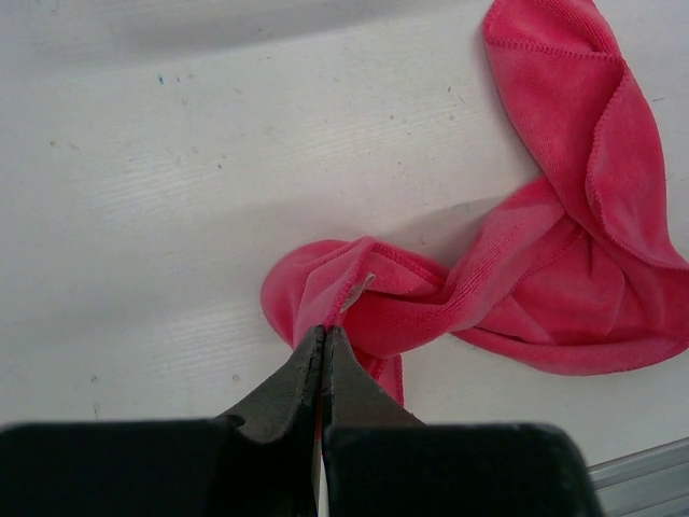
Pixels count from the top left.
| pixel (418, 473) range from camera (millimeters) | 31 |
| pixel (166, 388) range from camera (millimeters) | 286 |
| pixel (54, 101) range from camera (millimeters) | 255 |
